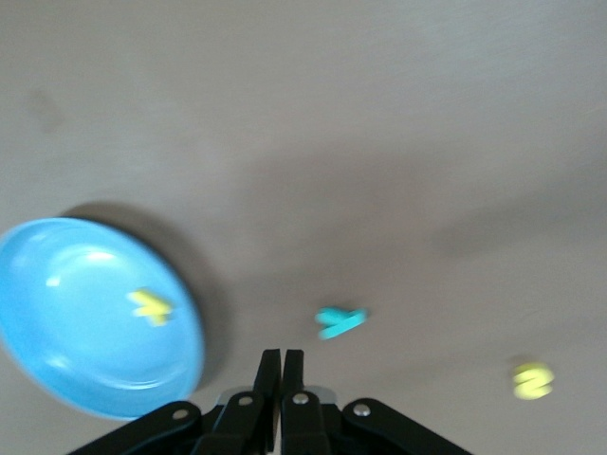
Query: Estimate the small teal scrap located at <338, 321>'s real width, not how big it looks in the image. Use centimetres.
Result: Somewhere near 2 cm.
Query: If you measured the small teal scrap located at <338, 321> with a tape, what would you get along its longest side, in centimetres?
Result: About 3 cm, I think.
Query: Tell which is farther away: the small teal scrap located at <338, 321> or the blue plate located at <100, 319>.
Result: The blue plate is the more distant one.
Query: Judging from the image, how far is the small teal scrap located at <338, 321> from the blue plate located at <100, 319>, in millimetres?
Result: roughly 215 mm
